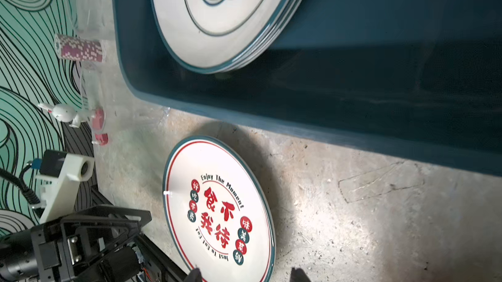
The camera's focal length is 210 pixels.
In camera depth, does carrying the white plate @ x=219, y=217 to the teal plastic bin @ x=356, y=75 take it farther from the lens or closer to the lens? closer
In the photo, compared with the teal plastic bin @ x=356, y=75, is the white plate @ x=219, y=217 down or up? down
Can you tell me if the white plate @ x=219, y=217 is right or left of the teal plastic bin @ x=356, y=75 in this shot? left
